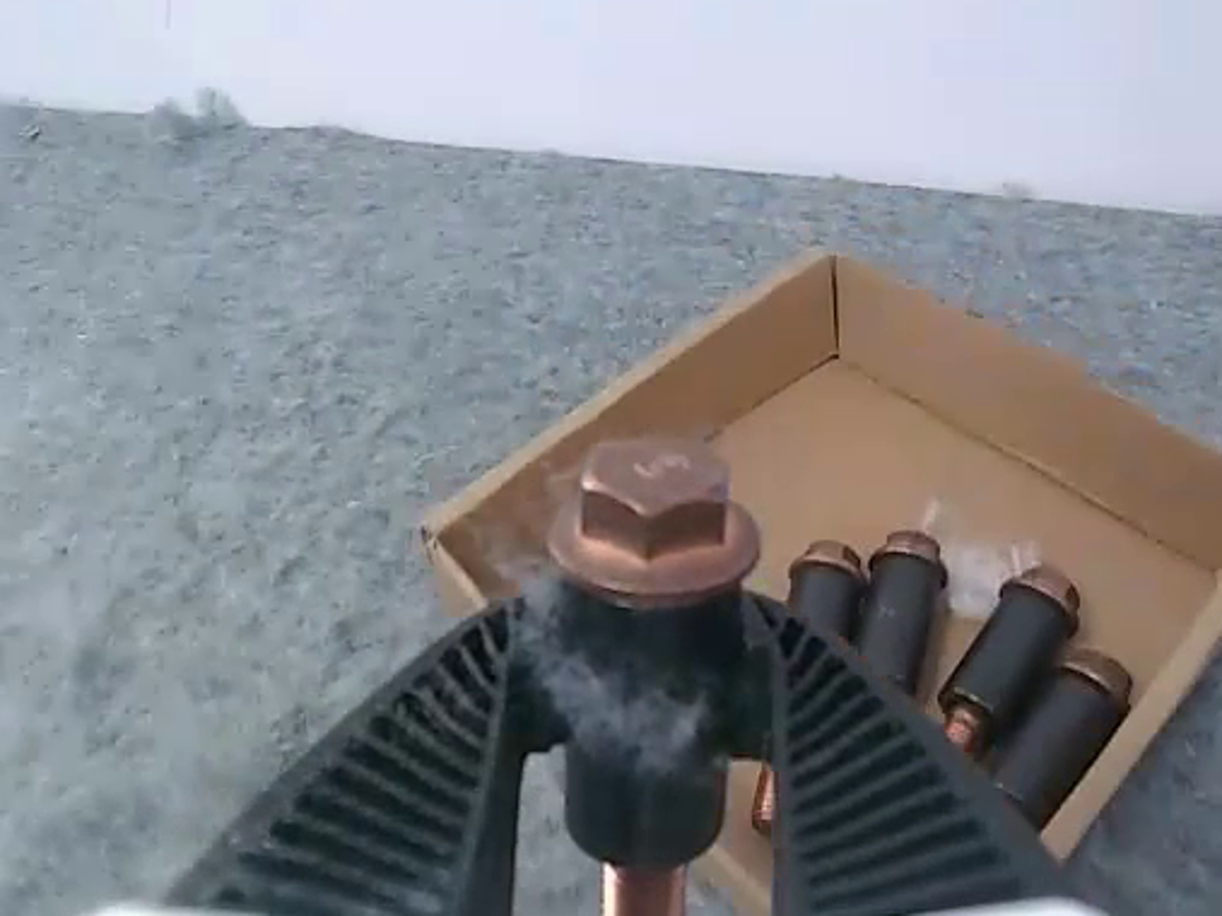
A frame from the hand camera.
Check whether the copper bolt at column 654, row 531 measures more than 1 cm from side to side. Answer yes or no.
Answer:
Yes
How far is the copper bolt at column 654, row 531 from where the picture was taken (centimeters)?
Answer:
Roughly 10.4 cm
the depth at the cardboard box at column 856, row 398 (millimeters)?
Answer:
Roughly 337 mm
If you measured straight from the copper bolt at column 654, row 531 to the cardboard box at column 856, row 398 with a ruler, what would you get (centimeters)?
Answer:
Roughly 23.9 cm
